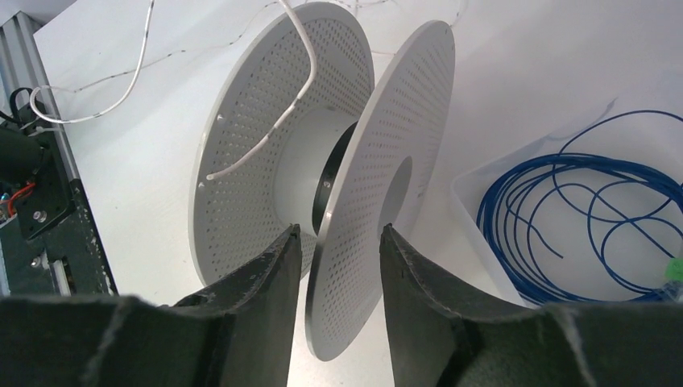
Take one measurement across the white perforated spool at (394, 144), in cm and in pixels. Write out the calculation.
Real size ≈ 15.4 cm
Edges: (318, 357), (439, 22)
Size in the image = √((439 − 318)² + (357 − 22)²) = 356 px
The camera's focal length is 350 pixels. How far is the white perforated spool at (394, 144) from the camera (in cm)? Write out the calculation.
Depth = focal length × real size ÷ size in the image = 350 × 15.4 ÷ 356 = 15.1 cm
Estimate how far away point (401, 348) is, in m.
0.095
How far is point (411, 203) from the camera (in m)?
0.219
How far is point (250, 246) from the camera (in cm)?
17.9
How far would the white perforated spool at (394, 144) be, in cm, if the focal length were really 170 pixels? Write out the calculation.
Depth = focal length × real size ÷ size in the image = 170 × 15.4 ÷ 356 = 7.4 cm
